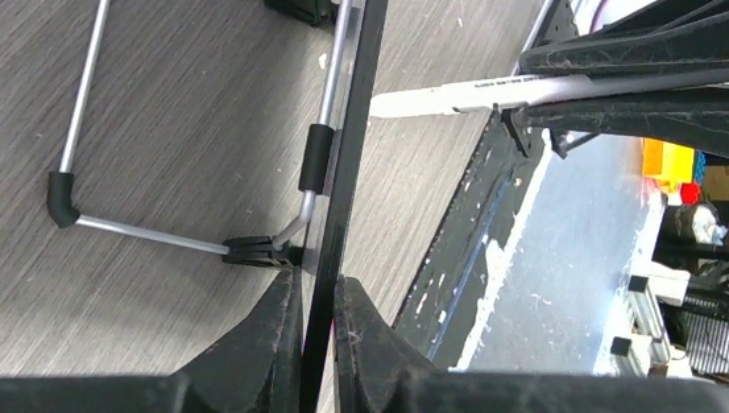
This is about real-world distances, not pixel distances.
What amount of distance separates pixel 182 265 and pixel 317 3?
18.2 cm

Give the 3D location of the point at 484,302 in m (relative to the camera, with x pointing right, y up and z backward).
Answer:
(0.118, -0.095, -0.573)

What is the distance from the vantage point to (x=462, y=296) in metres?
0.540

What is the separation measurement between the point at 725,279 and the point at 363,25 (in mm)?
3828

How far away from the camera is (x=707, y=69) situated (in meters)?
0.165

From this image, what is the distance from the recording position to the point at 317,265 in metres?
0.139

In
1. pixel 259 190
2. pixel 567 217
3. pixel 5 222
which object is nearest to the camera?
pixel 5 222

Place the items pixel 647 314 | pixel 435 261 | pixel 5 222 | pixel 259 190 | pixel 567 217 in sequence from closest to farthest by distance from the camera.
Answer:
pixel 5 222
pixel 259 190
pixel 435 261
pixel 567 217
pixel 647 314

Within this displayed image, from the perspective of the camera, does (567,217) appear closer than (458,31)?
No

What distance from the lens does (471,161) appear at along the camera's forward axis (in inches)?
21.44

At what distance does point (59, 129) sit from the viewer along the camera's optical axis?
25.4cm

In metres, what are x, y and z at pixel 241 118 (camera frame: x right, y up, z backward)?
(-0.073, 0.052, -0.335)

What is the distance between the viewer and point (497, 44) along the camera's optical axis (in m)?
0.573

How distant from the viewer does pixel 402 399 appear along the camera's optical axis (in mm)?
41

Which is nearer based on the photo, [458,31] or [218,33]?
[218,33]

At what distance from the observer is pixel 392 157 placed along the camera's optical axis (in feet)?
1.475

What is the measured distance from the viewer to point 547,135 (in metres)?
0.664

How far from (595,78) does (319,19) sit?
224 millimetres

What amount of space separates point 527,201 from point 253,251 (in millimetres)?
391

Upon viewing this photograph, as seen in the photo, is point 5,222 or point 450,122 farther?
point 450,122

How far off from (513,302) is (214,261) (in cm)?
39.2

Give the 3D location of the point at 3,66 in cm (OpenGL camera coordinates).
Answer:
(-15.5, 6.0, -23.4)

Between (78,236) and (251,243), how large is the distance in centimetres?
10.1
